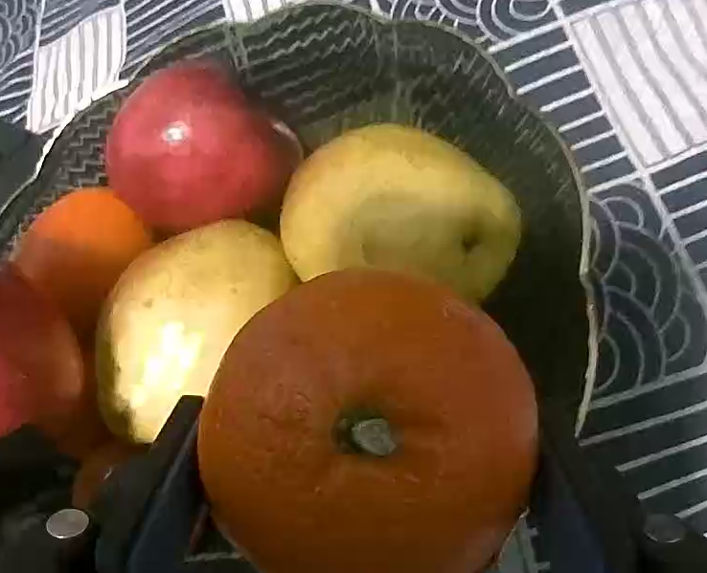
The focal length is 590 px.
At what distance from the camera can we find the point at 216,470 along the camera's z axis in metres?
0.09

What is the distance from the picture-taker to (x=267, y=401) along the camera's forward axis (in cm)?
8.9

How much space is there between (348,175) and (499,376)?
8.7 centimetres

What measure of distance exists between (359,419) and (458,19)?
0.666ft

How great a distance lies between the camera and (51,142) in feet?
0.79

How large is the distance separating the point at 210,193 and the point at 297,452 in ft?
0.41

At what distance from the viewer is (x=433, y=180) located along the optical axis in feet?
0.51

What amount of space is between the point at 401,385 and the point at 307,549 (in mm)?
30

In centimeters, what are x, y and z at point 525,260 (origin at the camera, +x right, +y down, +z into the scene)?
(4.7, -0.7, 15.7)

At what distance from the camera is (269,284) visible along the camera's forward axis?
0.580 feet

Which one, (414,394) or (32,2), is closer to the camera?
(414,394)

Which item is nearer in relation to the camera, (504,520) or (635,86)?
(504,520)

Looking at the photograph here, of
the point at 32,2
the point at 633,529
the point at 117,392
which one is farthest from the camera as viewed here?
the point at 32,2

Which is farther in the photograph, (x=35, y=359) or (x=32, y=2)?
(x=32, y=2)

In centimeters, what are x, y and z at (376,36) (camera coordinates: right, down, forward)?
(0.9, -10.1, 22.4)

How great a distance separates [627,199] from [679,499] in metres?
0.10

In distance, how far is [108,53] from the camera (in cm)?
31.0

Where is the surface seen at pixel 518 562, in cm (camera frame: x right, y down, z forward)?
(4.7, 8.0, 15.3)

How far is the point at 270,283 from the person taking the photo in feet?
0.58

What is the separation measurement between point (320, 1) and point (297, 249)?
0.437 ft

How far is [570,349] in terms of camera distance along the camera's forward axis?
0.440 ft

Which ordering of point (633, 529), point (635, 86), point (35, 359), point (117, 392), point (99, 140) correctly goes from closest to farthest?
point (633, 529)
point (35, 359)
point (117, 392)
point (635, 86)
point (99, 140)

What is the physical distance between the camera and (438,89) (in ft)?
0.73
